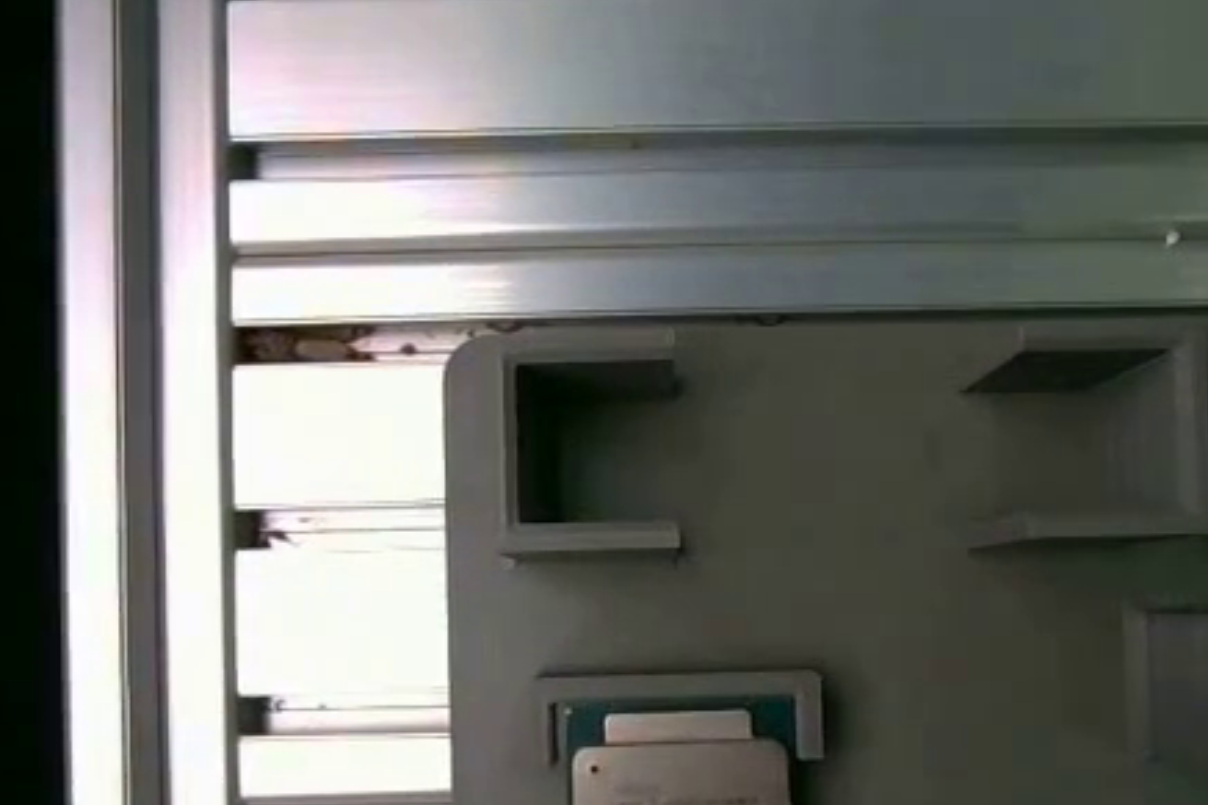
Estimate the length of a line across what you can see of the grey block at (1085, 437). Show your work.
True size ≈ 3.7 cm
Opposite edges: (1079, 324), (1091, 537)
Apparent size = √((1091 − 1079)² + (537 − 324)²) = 213 px
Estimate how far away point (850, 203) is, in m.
0.237
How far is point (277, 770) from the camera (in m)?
0.235
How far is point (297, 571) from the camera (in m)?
0.235
